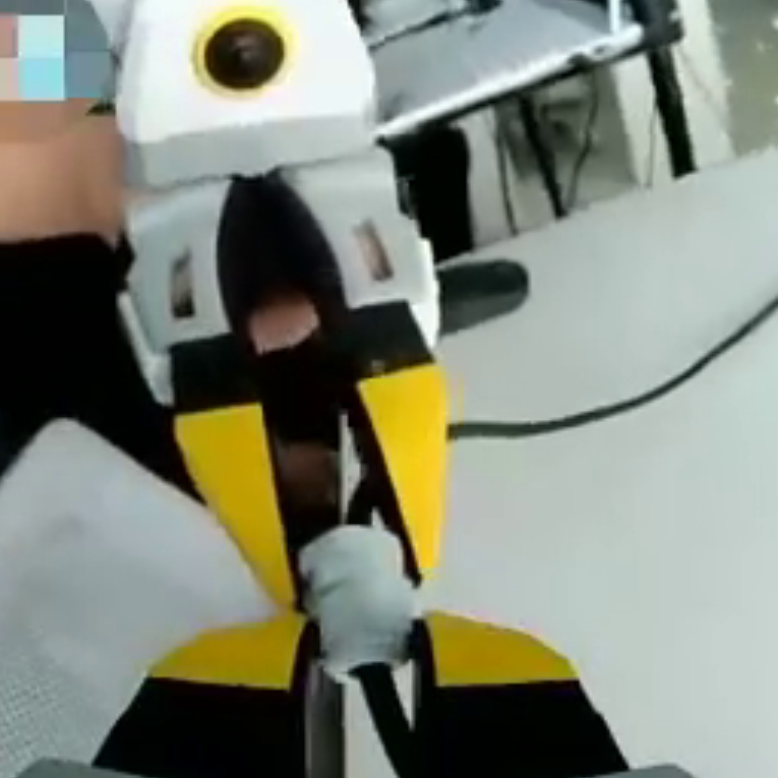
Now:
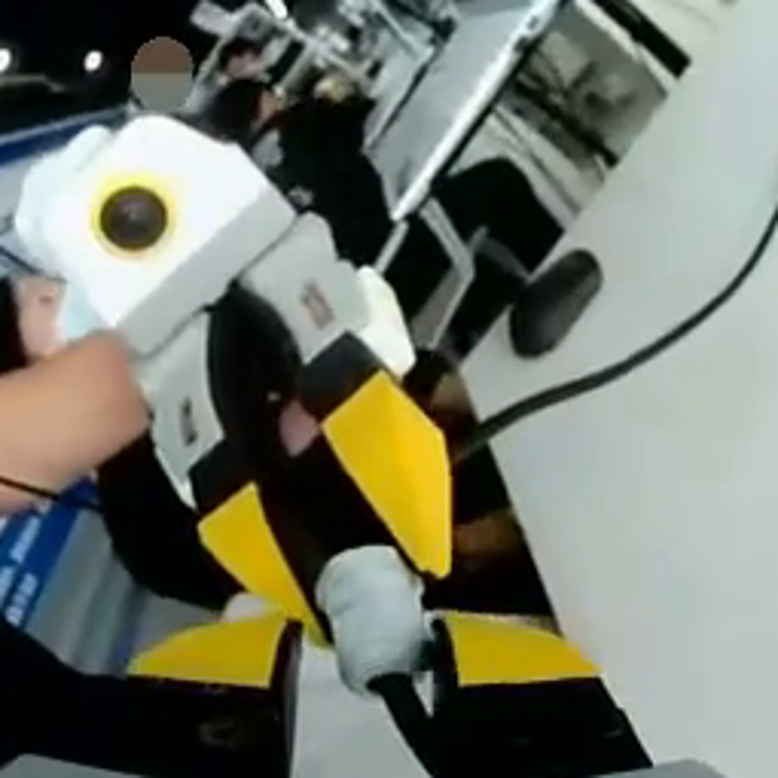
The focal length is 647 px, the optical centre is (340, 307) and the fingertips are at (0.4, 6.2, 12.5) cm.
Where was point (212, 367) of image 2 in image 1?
[222, 242]
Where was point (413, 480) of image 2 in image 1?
[428, 480]
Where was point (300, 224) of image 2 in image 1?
[373, 155]
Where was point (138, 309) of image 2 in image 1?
[174, 140]
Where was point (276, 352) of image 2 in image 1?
[311, 272]
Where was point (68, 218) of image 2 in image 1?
[173, 17]
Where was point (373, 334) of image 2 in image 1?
[423, 313]
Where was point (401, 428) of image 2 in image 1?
[433, 427]
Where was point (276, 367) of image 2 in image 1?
[306, 287]
